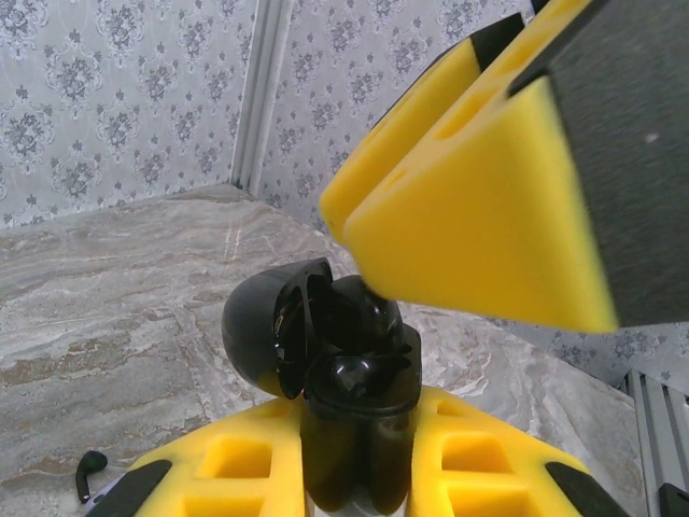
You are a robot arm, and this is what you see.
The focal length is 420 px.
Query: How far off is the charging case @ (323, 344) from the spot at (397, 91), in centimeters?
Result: Best guess: 64 cm.
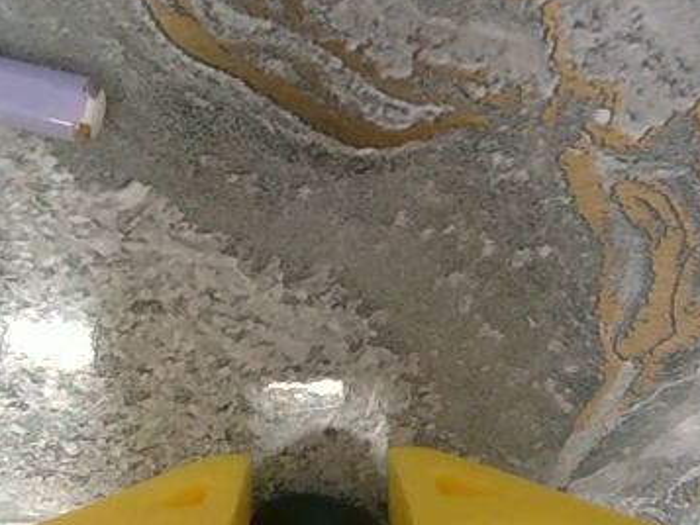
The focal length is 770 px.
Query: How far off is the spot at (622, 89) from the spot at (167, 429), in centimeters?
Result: Best guess: 6 cm.
